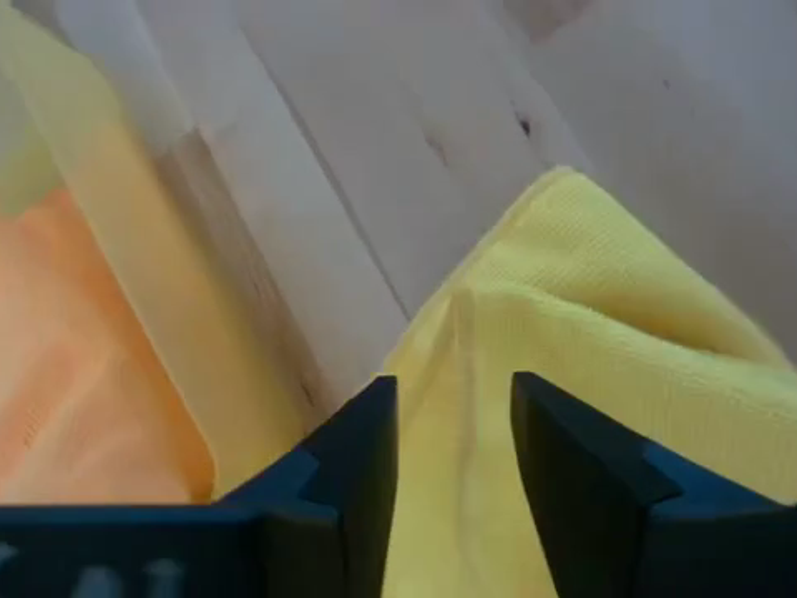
Prompt: If the camera swivels sideways, in which direction, right or left, does the yellow towel at (x=572, y=301) get centred before it is lost?
Response: right

Prompt: Drag the yellow towel at (x=572, y=301) horizontally toward the nearest side edge of the frame. Which of its sides is at the front, left or right?
Response: right

